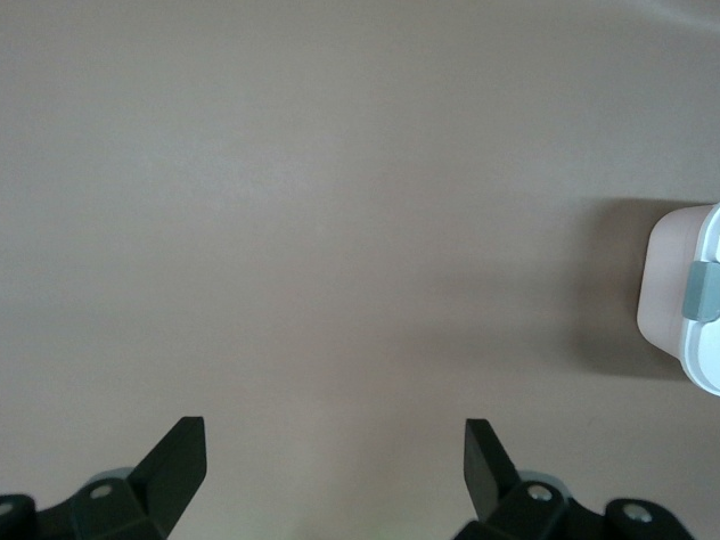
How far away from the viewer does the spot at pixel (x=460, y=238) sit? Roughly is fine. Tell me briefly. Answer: Estimated at 63 centimeters.
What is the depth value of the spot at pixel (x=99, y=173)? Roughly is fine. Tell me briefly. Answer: 63 centimeters, roughly.
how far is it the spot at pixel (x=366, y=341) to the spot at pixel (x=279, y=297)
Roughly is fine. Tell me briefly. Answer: About 14 centimeters, straight-line.
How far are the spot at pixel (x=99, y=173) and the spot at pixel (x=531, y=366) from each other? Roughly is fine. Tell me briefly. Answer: ~69 centimeters
